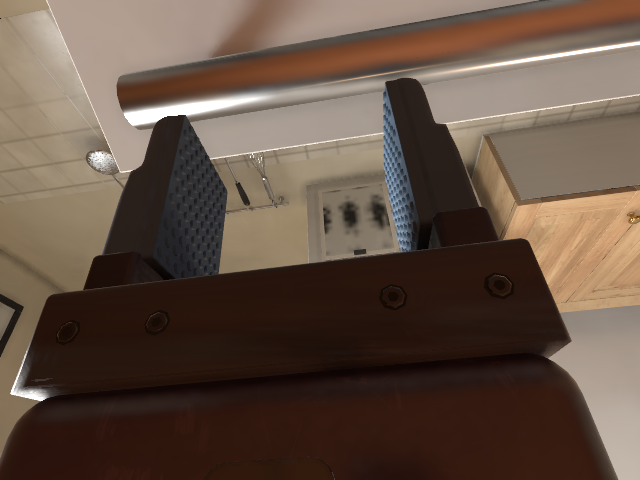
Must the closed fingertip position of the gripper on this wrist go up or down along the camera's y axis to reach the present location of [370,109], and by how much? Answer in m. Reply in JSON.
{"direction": "up", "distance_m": 0.037}

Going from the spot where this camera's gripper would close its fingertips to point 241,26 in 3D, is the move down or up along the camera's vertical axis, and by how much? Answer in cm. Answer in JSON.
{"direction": "up", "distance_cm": 7.2}

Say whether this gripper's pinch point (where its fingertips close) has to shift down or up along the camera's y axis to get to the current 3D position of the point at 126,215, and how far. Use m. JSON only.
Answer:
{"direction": "down", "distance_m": 0.027}

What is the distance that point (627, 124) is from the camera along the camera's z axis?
3.916ft

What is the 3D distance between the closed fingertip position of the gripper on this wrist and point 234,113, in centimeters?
3.7

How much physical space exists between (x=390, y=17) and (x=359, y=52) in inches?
2.52

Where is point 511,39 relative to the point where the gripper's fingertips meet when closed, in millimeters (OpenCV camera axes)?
(75, -36, 1)

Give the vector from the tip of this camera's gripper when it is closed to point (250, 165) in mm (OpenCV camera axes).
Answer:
(-244, -237, 1210)

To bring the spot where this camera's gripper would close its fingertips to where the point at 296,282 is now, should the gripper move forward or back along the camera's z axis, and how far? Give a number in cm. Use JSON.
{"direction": "back", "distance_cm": 5.9}

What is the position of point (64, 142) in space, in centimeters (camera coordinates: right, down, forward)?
(-84.7, -32.3, 122.1)

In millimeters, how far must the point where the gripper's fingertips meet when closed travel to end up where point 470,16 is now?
77

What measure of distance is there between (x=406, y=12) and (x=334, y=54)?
7.1 cm

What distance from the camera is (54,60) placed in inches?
39.55

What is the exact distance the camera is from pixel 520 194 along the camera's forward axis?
109.4 cm

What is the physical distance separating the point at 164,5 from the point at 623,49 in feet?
0.637

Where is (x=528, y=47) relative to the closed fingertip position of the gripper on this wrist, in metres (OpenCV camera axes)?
(0.082, -0.034, 0.002)

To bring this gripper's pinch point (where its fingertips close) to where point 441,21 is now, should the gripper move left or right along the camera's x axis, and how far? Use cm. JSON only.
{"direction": "right", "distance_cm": 5.2}

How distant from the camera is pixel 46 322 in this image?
0.071 m

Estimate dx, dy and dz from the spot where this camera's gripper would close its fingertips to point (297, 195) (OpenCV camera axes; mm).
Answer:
(-81, -145, 1348)

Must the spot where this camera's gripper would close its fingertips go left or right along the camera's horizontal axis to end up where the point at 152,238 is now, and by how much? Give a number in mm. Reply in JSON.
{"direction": "left", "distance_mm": 32}
